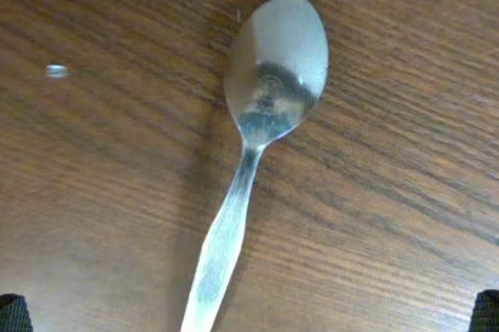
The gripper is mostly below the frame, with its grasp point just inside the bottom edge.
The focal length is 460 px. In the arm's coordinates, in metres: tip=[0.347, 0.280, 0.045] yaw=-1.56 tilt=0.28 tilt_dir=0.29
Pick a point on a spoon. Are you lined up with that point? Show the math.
Spoon: pixel (278, 52)
Where the gripper would land: (264, 229)
Offset right in the picture ≈ 0.004 m
Offset up in the picture ≈ 0.055 m
Picture right, in the arm's axes = (cos(yaw), sin(yaw)) = (cos(-1.56), sin(-1.56)) = (0.011, -1.000)
Picture up, in the arm's axes = (-sin(yaw), cos(yaw)) = (1.000, 0.011)
Move = offset right × picture right + offset up × picture up = 0.004 × (0.011, -1.000) + 0.055 × (1.000, 0.011) = (0.055, -0.003) m
Target = tip + move = (0.347, 0.280) + (0.055, -0.003) = (0.402, 0.277) m
Distance to move = √(0.055² + (-0.003)²) = 0.055 m
Lined up (within 0.02 m)? 0.055 ≥ 0.02, so no
